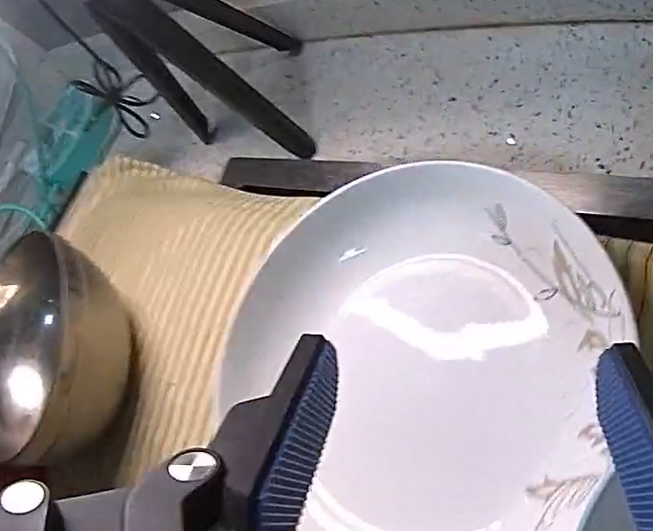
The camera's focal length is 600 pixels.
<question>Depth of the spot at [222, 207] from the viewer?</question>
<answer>~14.5 inches.</answer>
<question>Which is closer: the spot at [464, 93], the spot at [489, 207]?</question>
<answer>The spot at [489, 207].</answer>
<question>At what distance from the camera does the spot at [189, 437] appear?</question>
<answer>~12.2 inches.</answer>
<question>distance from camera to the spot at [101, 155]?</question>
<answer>~21.8 inches.</answer>
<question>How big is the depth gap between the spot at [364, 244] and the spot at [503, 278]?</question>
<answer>~1.4 inches.</answer>
